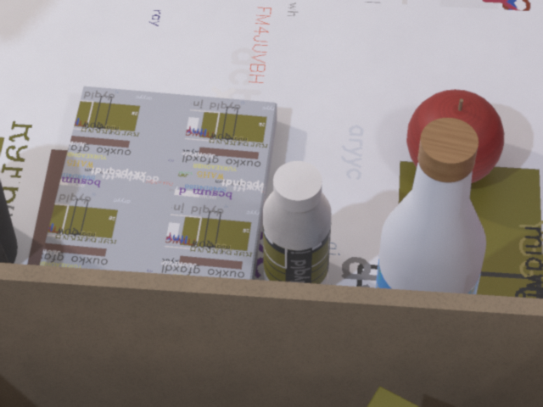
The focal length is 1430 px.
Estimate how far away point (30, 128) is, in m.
1.042
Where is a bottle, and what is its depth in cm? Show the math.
Position in the image: (297, 226)
Opposite edges: (263, 220), (330, 223)
Size in pixels = √((330 − 263)² + (223 − 220)²) = 67 px
True size ≈ 4.2 cm
Depth = focal length × true size / size in pixels = 1430 × 4.2 / 67 = 89.6 cm
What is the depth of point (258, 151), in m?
1.003
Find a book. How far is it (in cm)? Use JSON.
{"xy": [163, 184], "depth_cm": 98.7}
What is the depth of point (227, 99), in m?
1.030
